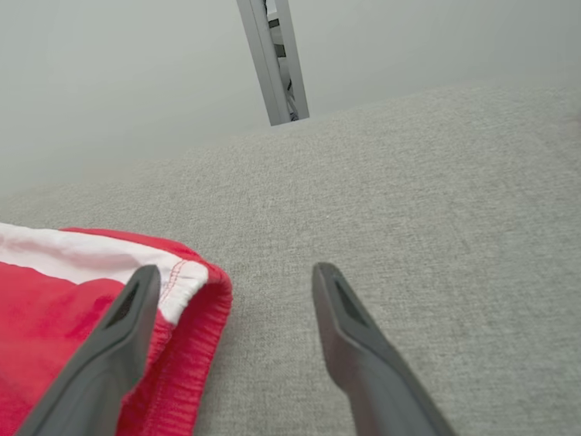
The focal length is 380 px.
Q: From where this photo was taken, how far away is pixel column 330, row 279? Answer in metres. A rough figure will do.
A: 0.10m
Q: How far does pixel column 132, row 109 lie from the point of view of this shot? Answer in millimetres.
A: 646mm
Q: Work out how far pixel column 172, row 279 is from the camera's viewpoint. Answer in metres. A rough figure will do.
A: 0.13m
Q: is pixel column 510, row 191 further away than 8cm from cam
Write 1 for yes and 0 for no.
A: 1
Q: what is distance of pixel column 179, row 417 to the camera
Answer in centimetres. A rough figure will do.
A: 13cm
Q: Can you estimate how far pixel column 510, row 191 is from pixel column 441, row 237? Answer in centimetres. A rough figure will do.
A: 5cm
